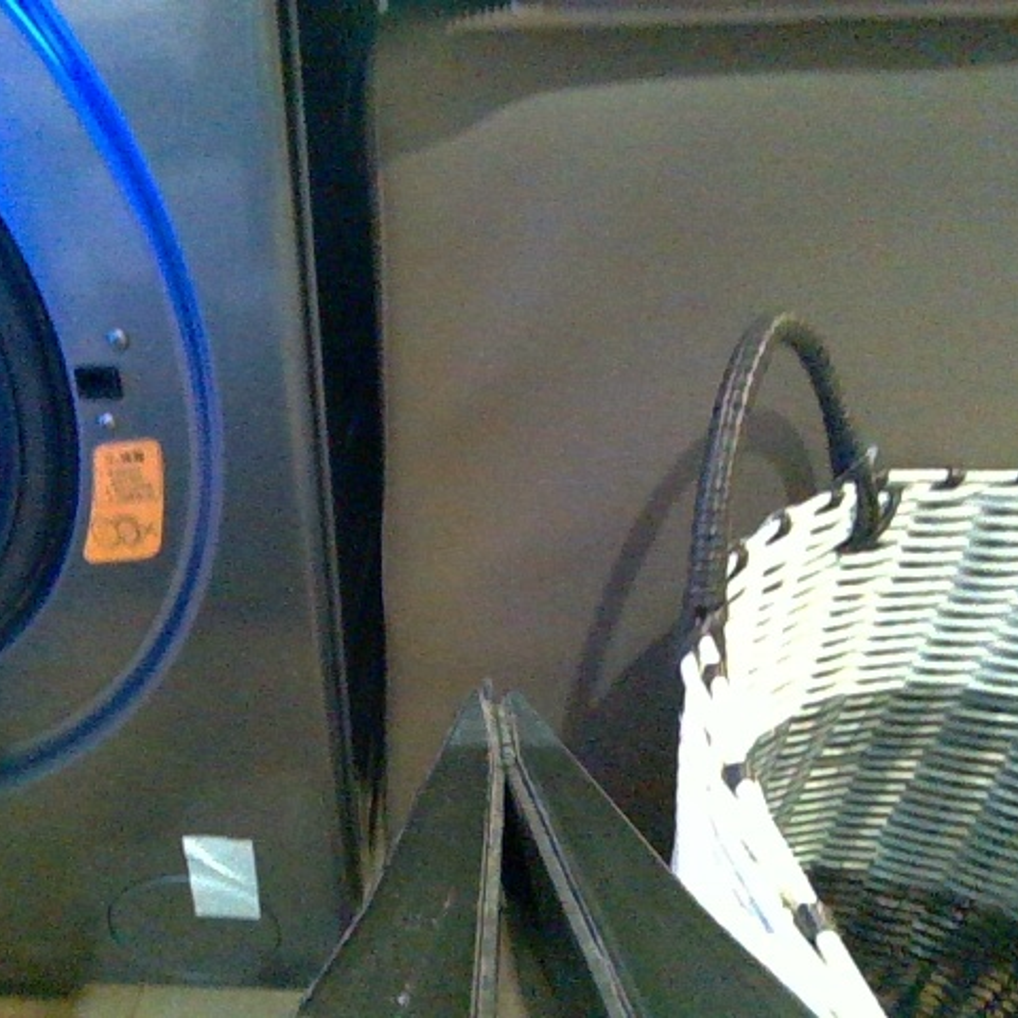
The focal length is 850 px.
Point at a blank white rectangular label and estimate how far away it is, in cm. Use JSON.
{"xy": [223, 881], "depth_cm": 49.5}
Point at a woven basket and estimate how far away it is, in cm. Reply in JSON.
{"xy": [879, 732], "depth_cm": 42.4}
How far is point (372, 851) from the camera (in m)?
0.502
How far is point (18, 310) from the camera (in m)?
0.336
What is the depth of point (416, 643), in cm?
42.9
